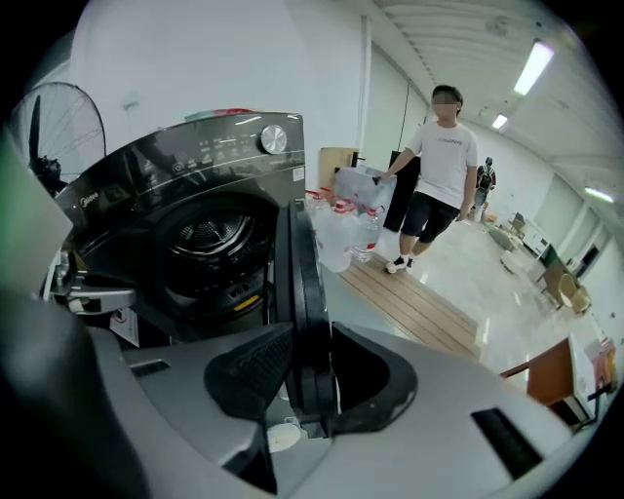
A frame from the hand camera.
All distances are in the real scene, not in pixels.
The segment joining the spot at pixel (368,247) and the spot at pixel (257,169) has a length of 1081 millimeters.
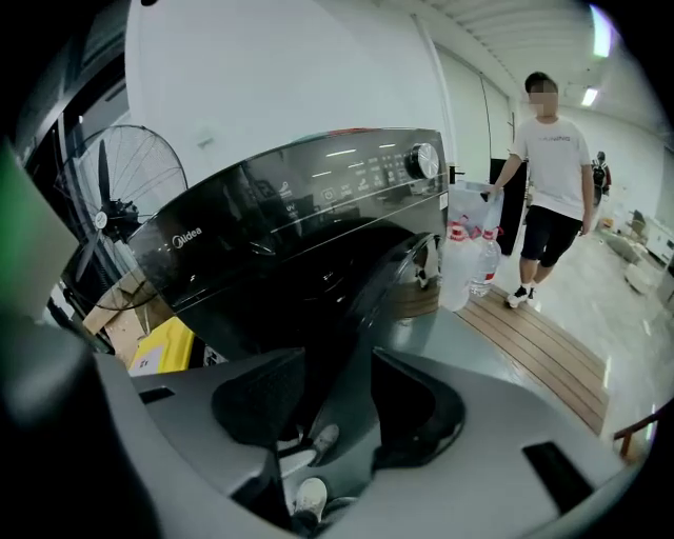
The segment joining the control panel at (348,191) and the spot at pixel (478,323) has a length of 1094 millimeters.
